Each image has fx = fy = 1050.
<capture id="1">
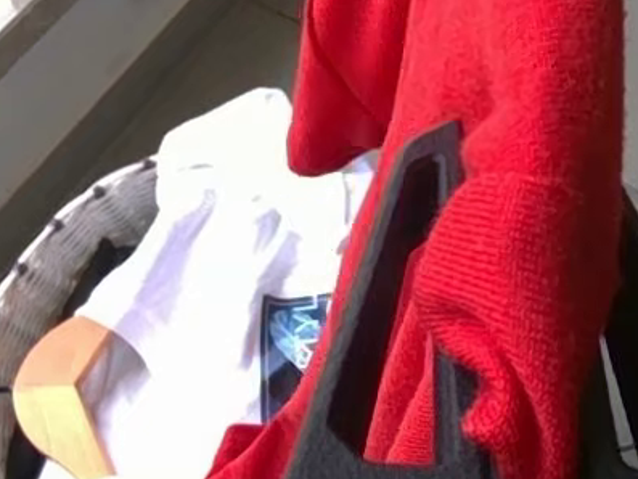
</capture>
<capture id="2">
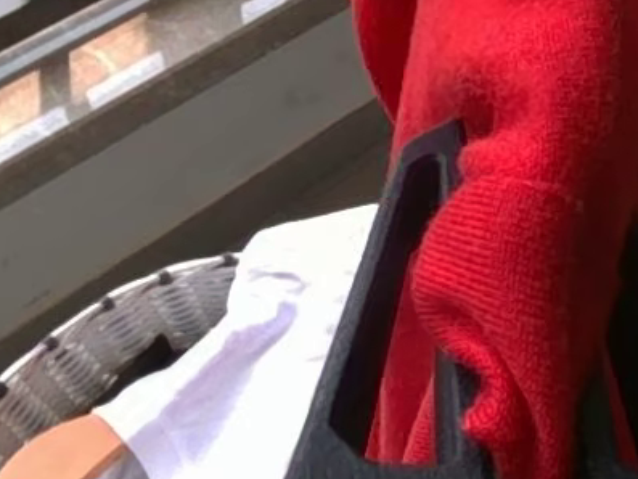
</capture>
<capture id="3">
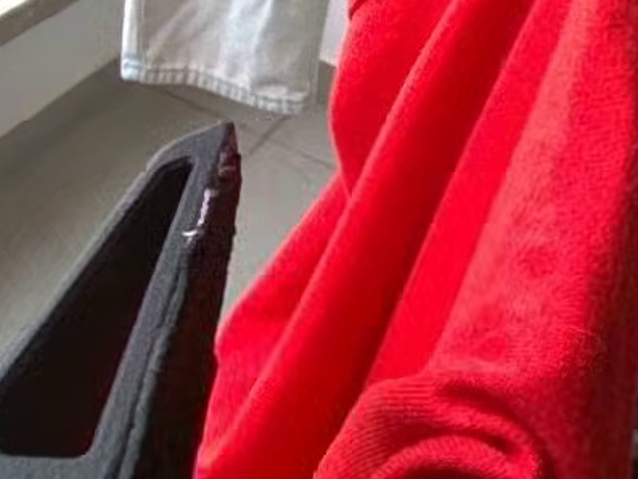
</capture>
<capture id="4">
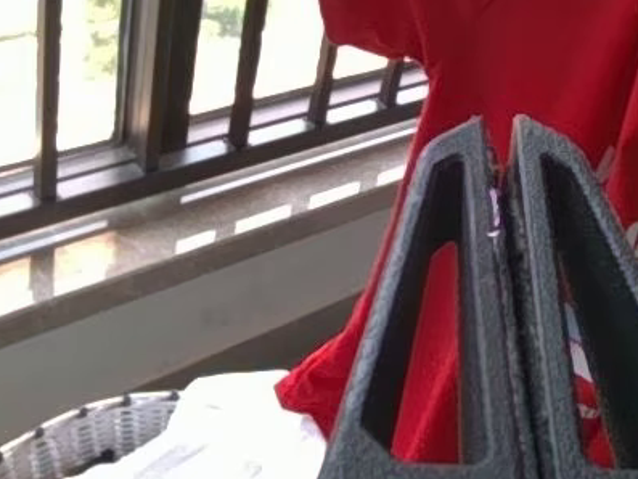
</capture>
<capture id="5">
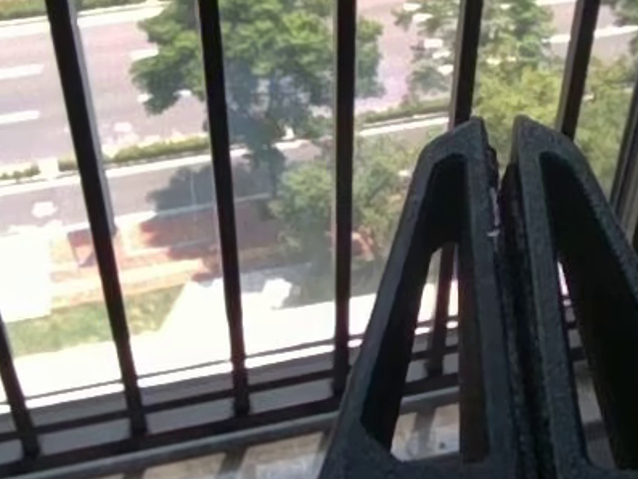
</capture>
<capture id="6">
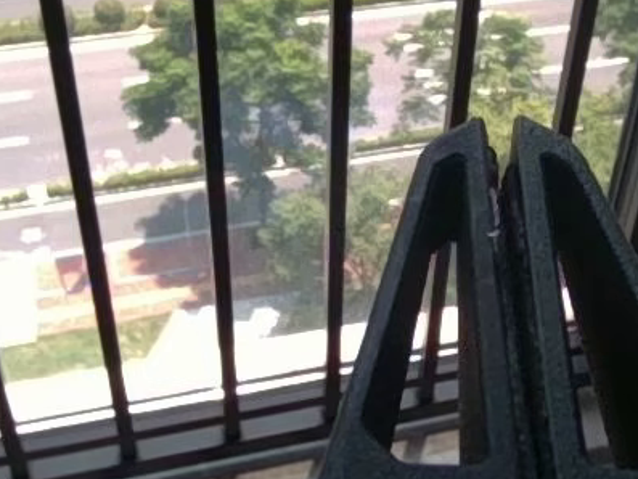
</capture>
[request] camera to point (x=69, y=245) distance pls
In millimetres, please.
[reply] 1106
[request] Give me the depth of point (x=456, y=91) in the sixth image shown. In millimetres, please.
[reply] 1057
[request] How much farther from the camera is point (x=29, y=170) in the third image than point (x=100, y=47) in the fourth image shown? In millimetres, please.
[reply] 282
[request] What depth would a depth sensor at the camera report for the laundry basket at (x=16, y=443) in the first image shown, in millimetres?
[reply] 763
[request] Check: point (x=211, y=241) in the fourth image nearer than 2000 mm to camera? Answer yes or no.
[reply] yes
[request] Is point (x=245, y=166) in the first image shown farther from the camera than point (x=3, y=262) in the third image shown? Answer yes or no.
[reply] no
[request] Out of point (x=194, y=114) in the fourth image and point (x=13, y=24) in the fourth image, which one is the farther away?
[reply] point (x=194, y=114) in the fourth image
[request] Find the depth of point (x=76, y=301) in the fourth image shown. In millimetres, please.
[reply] 1169
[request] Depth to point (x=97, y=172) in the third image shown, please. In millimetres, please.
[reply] 1500
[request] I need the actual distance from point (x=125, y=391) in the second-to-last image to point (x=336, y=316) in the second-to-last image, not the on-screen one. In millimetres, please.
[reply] 262
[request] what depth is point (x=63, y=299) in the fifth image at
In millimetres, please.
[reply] 1177
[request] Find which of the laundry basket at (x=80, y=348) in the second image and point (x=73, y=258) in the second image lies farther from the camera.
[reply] point (x=73, y=258) in the second image
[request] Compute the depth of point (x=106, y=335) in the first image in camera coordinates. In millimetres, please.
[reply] 746
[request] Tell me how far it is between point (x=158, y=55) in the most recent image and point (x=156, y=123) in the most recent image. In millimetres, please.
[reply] 77
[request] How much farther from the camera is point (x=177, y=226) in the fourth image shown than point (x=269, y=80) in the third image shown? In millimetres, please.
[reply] 315
